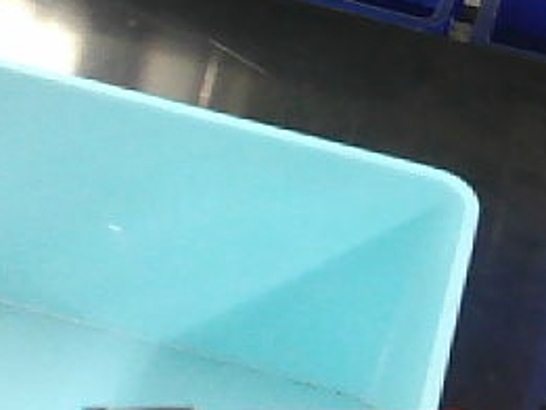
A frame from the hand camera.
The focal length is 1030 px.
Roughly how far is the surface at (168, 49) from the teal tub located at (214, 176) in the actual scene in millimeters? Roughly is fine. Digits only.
205
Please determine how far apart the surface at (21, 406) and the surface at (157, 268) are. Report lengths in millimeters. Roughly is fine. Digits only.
61
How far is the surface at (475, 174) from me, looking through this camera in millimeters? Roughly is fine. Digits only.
456
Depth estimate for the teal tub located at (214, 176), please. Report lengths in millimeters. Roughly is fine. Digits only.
314
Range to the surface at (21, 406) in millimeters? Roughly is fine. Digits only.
342
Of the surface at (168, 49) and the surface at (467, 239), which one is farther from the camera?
surface at (168, 49)
